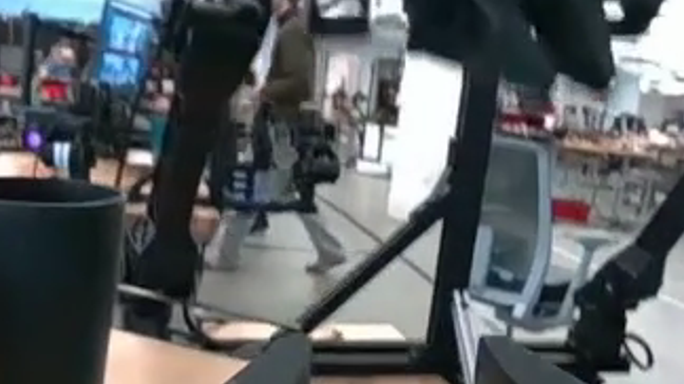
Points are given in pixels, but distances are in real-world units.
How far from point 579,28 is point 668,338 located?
3793 millimetres

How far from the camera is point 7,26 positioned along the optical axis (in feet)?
16.417

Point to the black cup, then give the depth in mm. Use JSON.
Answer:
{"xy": [32, 317], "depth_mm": 272}

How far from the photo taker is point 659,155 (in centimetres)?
515.3

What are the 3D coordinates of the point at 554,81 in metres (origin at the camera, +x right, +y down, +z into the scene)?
(0.102, -0.052, 0.333)

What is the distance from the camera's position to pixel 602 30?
0.965ft

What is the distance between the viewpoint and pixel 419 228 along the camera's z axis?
803mm

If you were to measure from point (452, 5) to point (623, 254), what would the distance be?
26.32 inches

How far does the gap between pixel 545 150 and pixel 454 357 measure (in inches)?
71.60

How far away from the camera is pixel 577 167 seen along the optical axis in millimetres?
5267

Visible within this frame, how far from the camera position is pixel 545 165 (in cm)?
250.4

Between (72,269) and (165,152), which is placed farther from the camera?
(165,152)

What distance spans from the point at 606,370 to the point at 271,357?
3.007 ft

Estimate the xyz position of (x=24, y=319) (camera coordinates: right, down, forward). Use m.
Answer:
(-0.128, 0.052, 0.271)

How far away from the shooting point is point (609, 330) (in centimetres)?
89.7

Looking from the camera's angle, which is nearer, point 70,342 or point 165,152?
point 70,342

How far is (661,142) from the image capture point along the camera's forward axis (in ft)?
16.870
